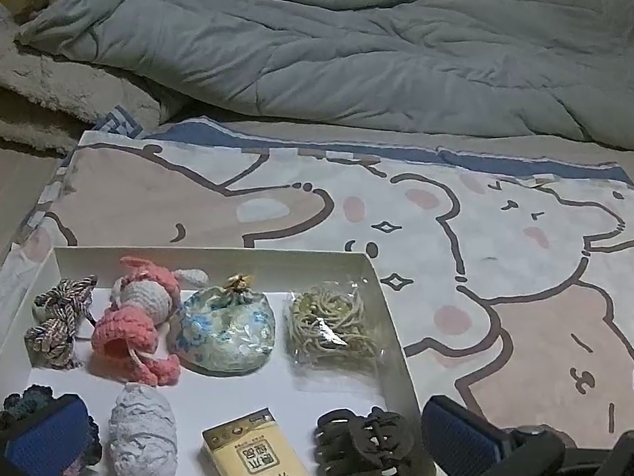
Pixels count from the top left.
1. Once the image is turned upside down by a half-turn rotation, is the pale grey scrunchie on the left or right of the yellow tissue pack?
right
2. To move the yellow tissue pack onto the spot of the pale grey scrunchie by the shortest path, which way does it go in the image, left or right?
left
3. If you read the photo like a line of Hebrew text, does the pink crocheted doll come before or after the middle?
after
4. With col = 1 - int(2 * x / width), which index would the pink crocheted doll get, column 1 or column 0?
column 1
